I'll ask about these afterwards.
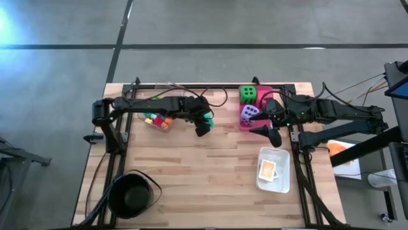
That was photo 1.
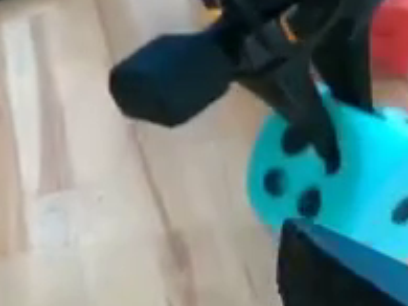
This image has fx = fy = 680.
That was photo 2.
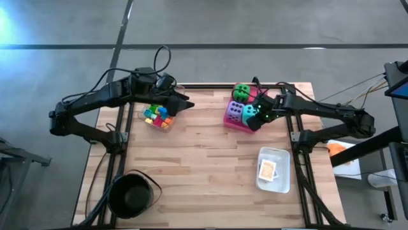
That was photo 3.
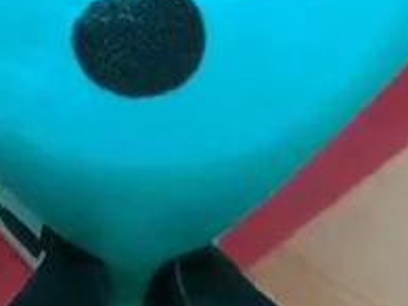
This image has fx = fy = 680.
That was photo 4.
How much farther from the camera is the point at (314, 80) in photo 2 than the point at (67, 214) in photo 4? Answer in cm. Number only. 25.6
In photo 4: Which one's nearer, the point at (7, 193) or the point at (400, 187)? point at (7, 193)
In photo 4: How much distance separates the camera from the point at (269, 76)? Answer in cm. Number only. 9.3
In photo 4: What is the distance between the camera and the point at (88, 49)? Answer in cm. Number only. 8.9
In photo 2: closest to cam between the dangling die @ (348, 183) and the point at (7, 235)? dangling die @ (348, 183)
